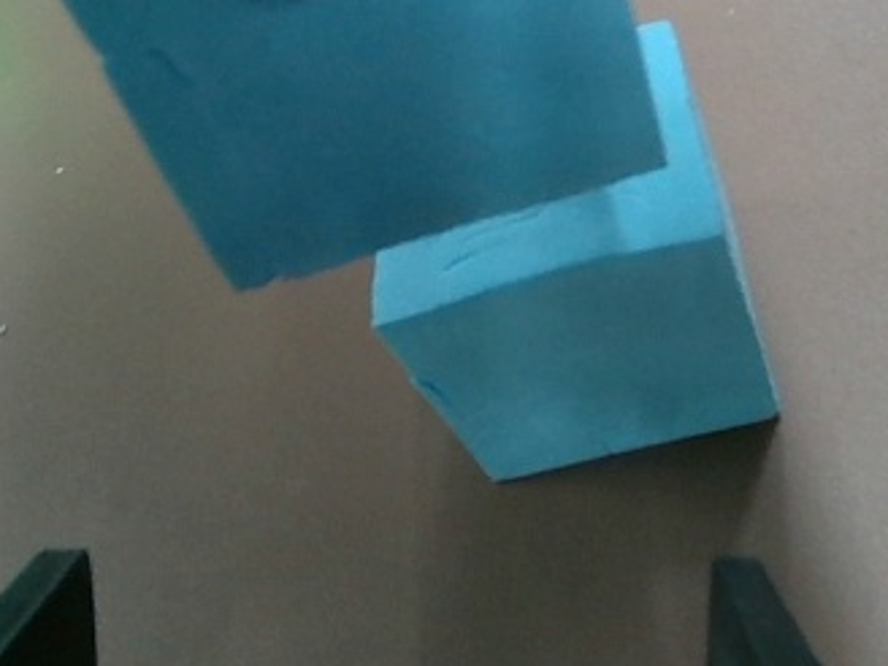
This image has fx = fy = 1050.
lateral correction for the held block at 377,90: 0.2 cm to the left
